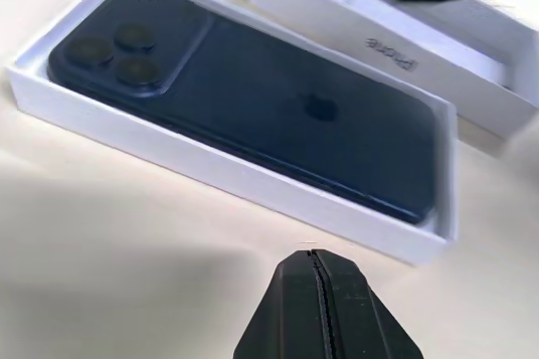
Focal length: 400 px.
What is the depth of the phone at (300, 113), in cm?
15.2
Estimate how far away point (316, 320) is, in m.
0.067
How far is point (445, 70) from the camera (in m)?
0.214
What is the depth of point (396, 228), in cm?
14.2
